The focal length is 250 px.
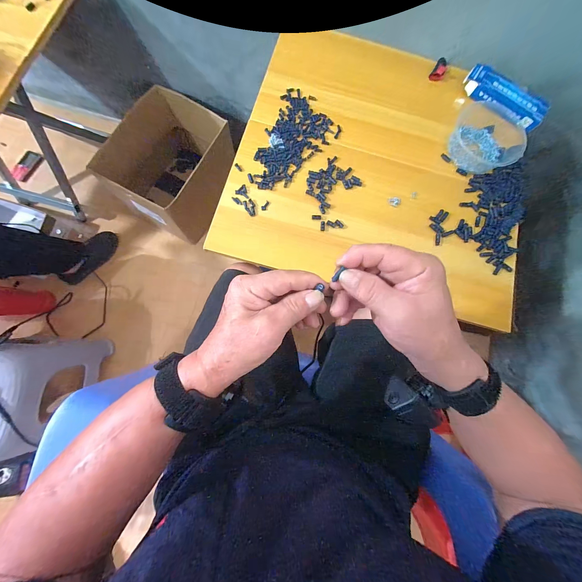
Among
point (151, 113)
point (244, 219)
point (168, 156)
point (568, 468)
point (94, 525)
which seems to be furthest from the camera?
point (168, 156)

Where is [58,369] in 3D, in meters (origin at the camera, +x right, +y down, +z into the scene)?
(-0.654, 0.220, 0.695)

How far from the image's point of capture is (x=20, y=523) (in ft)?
0.595

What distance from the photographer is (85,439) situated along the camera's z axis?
200 millimetres

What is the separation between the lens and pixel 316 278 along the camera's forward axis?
8.89 inches

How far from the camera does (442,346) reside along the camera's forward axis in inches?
8.00

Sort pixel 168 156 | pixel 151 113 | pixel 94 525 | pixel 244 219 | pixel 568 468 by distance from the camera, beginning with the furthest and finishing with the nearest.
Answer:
pixel 168 156 → pixel 151 113 → pixel 244 219 → pixel 568 468 → pixel 94 525

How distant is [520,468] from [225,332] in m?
0.335

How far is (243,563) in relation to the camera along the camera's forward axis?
0.251m

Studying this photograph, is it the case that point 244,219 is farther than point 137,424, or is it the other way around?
point 244,219

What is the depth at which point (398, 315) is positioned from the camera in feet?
0.637

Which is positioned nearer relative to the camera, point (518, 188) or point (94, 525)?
point (94, 525)

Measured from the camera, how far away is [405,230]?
0.479 meters

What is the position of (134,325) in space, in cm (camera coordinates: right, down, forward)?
(-58.4, 12.9, 92.2)

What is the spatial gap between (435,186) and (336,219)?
8.69 inches

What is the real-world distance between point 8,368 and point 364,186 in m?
0.924

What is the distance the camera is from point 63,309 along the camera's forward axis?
90.3 centimetres

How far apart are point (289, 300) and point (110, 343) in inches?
37.08

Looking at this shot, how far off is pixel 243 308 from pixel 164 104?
966mm

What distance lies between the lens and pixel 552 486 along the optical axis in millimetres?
241

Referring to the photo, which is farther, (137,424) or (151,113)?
(151,113)

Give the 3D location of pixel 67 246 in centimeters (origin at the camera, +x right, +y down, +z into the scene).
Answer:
(-80.6, -16.1, 89.2)

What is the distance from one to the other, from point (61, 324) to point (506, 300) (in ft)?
4.269
